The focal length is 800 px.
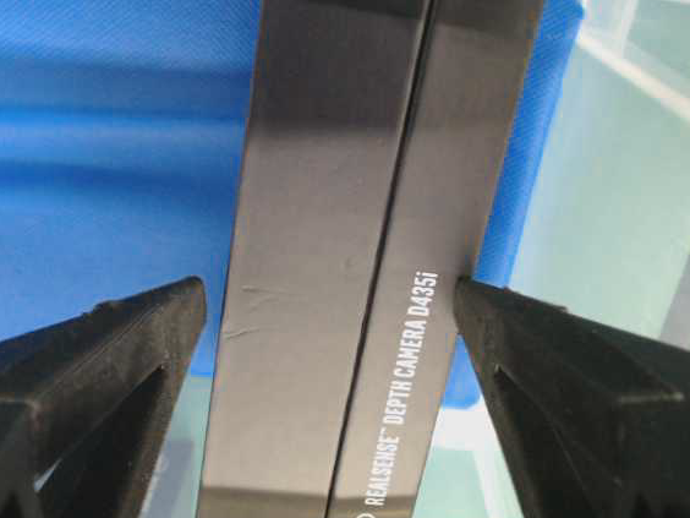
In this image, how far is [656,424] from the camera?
8.3 centimetres

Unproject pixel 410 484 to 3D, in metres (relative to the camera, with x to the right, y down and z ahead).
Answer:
(0.015, 0.051, 0.181)

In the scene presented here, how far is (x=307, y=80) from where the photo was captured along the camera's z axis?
146 mm

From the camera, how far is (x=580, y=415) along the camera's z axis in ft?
0.327

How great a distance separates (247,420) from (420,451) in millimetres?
39

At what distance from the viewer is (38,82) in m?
0.232

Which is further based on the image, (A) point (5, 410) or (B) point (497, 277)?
(B) point (497, 277)

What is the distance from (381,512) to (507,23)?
11.1cm

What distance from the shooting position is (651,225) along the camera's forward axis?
9.97 inches

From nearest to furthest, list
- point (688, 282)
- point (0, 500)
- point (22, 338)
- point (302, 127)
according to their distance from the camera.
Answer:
point (0, 500)
point (22, 338)
point (302, 127)
point (688, 282)

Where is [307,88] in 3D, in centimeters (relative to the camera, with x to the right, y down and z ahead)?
(-0.7, -3.1, 14.6)

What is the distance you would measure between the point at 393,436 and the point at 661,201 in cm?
12.8

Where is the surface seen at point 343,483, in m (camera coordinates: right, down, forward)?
(0.000, 0.051, 0.181)

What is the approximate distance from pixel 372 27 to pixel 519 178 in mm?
94

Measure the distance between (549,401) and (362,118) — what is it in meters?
0.064

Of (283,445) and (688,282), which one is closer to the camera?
(283,445)

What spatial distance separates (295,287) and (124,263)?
0.356ft

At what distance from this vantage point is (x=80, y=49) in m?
0.226

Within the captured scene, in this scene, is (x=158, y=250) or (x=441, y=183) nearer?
(x=441, y=183)

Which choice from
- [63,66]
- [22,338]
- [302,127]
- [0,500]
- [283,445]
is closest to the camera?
[0,500]

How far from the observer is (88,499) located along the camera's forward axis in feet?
0.388

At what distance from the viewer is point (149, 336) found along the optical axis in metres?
0.125

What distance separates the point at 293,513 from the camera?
18.5cm
